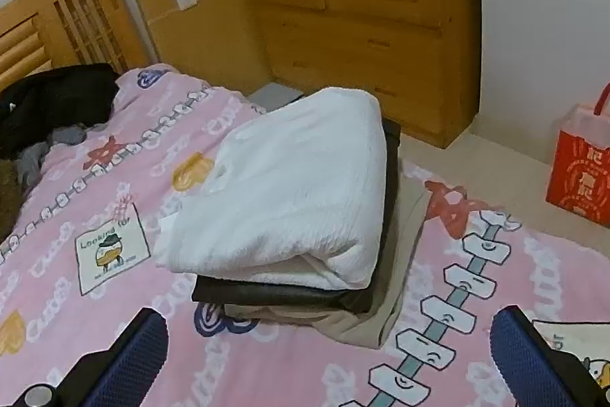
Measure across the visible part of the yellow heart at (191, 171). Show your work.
Real span ≈ 10.2 cm
Opposite edges: (173, 187), (208, 158)
Span in pixels = sqrt((208 - 173)^2 + (187 - 158)^2) = 45 px
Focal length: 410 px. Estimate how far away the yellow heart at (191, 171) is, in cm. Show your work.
Distance from the camera = focal length * real span / span in pixels = 410 * 10.2 / 45 = 92.9 cm
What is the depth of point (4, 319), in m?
0.640
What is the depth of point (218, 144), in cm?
93.0
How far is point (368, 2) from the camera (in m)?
1.195
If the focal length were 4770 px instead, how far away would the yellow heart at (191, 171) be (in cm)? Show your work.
Distance from the camera = focal length * real span / span in pixels = 4770 * 10.2 / 45 = 1081.2 cm
